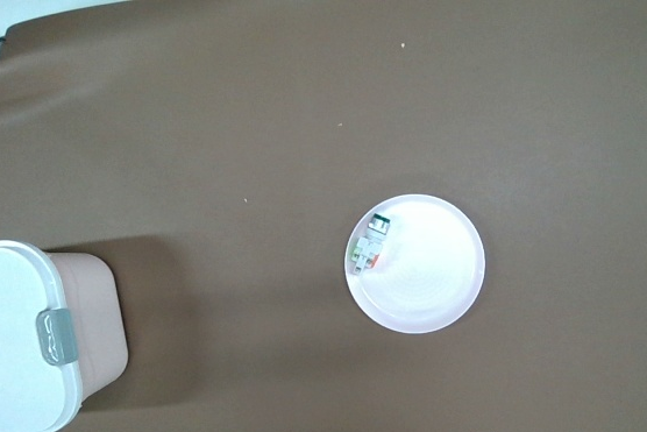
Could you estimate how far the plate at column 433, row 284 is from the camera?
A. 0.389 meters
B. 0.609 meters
B. 0.609 meters
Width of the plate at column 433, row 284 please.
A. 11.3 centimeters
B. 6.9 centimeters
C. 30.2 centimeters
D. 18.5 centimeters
D. 18.5 centimeters
